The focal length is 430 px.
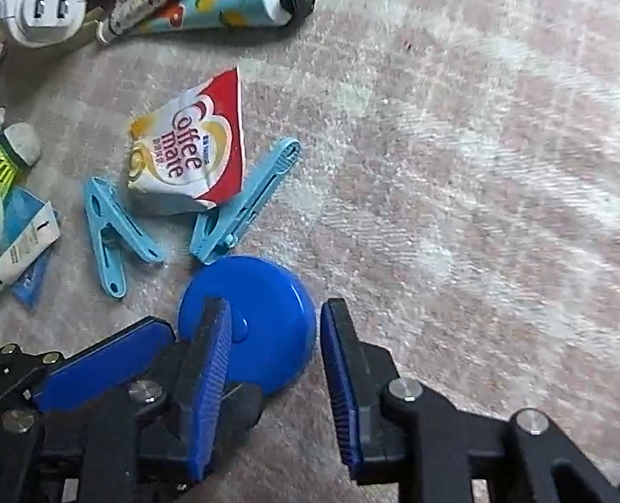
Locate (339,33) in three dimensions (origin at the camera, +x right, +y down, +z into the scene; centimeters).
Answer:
(1.3, -8.3, 15.1)

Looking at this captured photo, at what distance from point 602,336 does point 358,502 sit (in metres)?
0.10

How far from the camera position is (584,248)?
11.7 cm

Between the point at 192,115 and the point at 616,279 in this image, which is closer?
the point at 616,279

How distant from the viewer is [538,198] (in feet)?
0.41

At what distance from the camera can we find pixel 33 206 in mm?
197

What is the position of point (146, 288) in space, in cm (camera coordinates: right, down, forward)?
(-6.7, 1.7, 17.0)

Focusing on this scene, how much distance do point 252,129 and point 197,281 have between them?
6.2 cm

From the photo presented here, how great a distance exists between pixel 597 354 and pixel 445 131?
0.09 metres

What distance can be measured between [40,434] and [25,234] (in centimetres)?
16.3

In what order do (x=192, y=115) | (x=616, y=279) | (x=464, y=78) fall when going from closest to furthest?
(x=616, y=279) → (x=464, y=78) → (x=192, y=115)

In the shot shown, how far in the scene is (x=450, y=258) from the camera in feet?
0.43

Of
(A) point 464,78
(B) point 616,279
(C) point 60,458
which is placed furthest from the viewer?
(A) point 464,78

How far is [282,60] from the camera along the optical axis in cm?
15.9

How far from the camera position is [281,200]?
15.3 centimetres

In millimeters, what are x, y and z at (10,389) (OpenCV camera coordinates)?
(-101, 52, 118)

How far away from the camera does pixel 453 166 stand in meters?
0.13

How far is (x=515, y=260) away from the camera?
12.5 cm

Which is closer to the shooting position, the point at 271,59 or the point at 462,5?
the point at 462,5

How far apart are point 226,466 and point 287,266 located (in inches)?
3.27

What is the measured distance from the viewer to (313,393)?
143 millimetres

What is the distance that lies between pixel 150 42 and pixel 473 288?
0.597 feet

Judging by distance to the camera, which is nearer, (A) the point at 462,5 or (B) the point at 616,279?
(B) the point at 616,279
